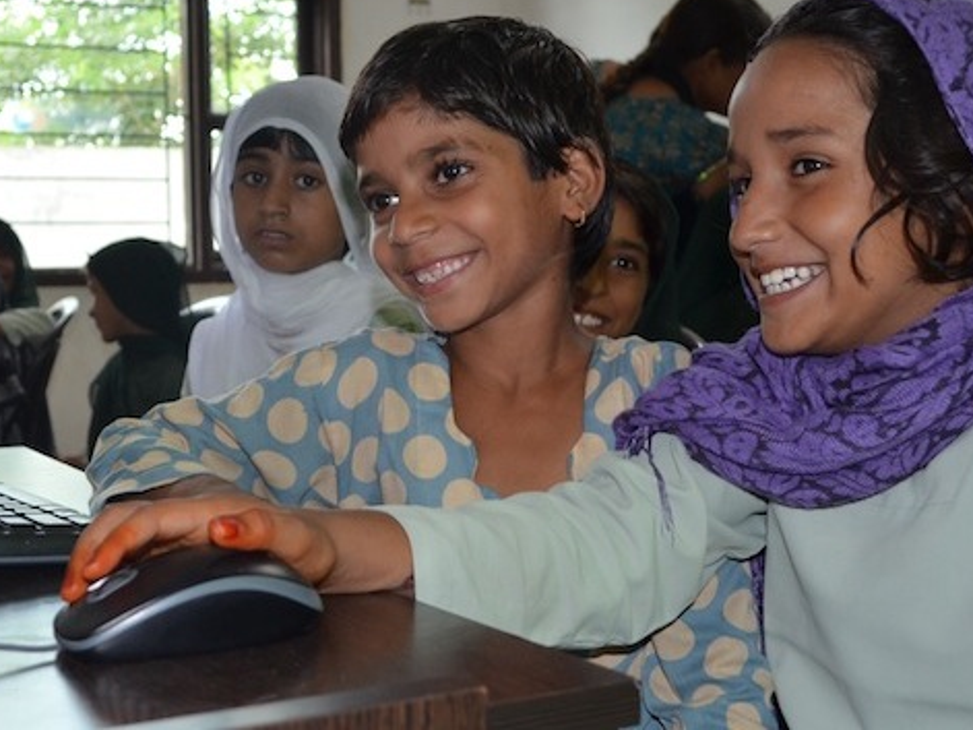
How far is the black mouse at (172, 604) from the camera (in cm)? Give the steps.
Edges: (53, 627), (320, 595)
True size ≈ 12.3 cm
Apparent size = √((320 - 53)² + (627 - 595)²) = 269 px
Focal length ≈ 1460 px
Distance = focal length · true size / apparent size = 1460 · 12.3 / 269 = 66.8 cm
